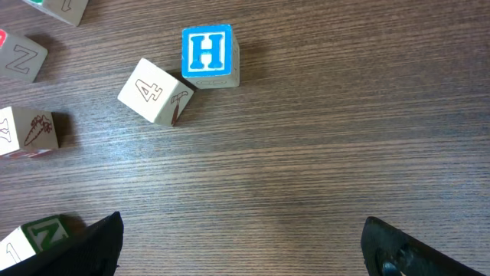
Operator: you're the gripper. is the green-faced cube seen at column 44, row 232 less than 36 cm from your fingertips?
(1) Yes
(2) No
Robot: (1)
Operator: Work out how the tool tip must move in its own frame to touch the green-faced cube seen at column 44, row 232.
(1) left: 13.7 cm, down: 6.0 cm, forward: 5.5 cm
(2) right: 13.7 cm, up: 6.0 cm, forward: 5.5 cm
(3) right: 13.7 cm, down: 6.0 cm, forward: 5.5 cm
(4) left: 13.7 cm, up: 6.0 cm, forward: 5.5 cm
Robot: (1)
